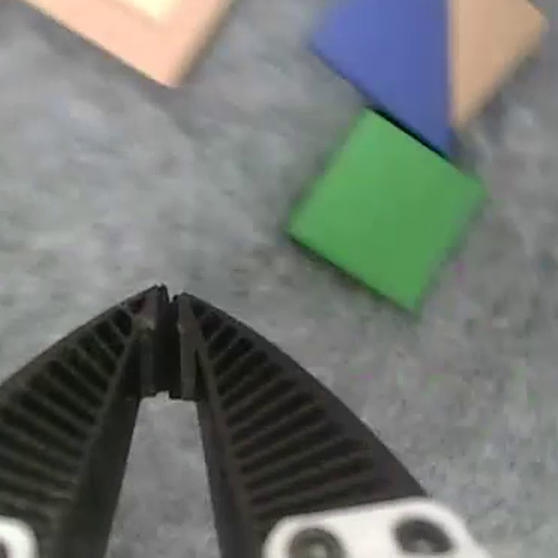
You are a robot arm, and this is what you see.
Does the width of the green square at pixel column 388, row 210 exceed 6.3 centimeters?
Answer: No.
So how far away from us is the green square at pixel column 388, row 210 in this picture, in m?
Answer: Somewhere near 0.164 meters.
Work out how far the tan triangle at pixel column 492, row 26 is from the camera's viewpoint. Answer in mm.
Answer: 161 millimeters, roughly.
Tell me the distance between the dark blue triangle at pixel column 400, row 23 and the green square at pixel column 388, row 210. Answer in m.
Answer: Just about 0.044 meters.
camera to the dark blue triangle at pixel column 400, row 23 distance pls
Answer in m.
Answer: Close to 0.158 meters.
